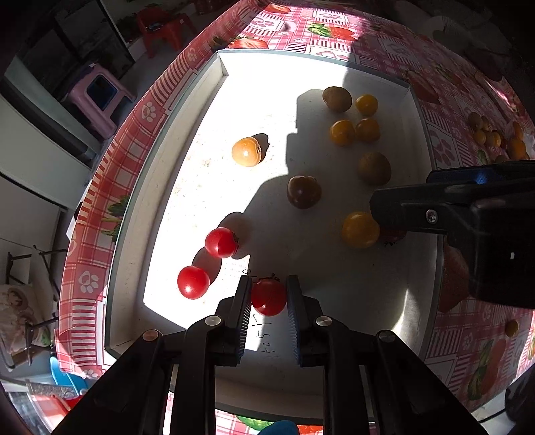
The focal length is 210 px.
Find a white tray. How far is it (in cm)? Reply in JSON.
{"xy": [213, 76], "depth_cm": 16.7}
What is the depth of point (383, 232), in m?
0.127
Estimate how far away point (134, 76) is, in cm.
108.2
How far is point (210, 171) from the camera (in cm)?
15.2
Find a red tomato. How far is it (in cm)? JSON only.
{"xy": [269, 297], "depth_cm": 11.1}
